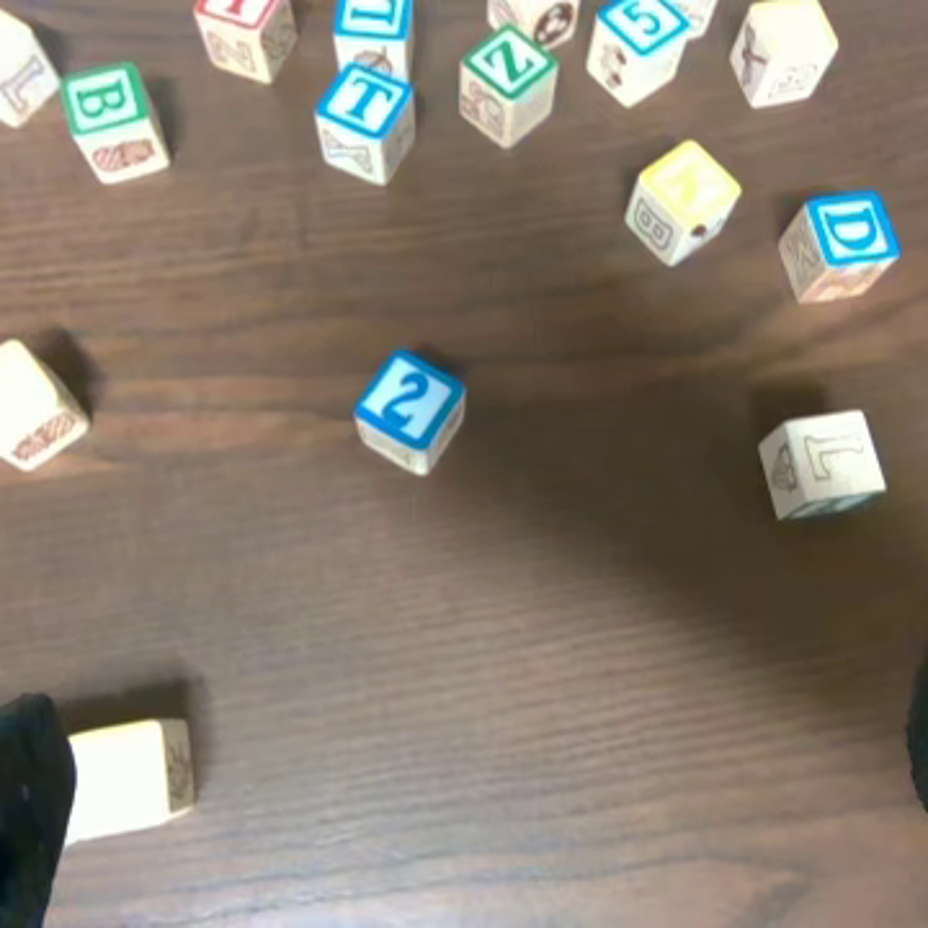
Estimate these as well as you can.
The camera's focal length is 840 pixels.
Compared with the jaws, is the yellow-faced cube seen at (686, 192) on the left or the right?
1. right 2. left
1. right
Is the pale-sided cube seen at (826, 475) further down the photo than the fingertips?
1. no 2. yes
1. no
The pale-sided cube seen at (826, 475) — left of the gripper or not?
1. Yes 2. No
2. No
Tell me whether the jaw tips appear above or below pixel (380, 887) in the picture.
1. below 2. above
2. above
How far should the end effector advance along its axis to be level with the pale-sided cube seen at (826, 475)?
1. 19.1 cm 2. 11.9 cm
1. 19.1 cm
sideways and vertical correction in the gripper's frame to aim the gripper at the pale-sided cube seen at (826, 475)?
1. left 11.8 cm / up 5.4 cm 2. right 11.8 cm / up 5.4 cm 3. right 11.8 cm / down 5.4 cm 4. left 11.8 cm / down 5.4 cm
3. right 11.8 cm / down 5.4 cm
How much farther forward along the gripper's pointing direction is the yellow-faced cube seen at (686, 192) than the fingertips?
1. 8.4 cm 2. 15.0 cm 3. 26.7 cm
3. 26.7 cm
